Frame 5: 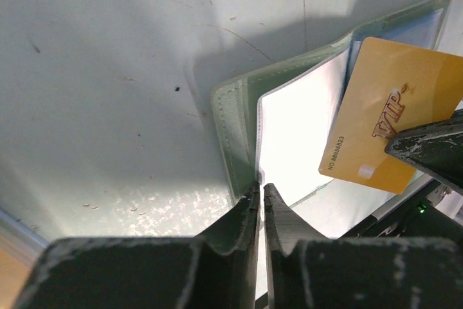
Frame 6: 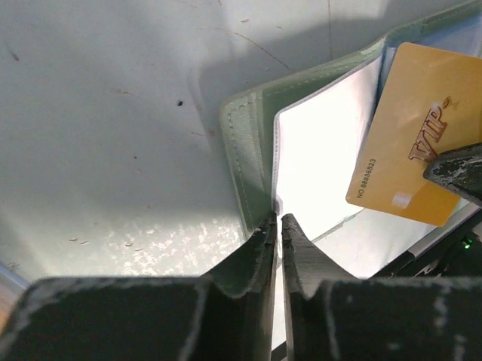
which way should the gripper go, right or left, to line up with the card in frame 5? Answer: right
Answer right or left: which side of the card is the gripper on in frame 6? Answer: left
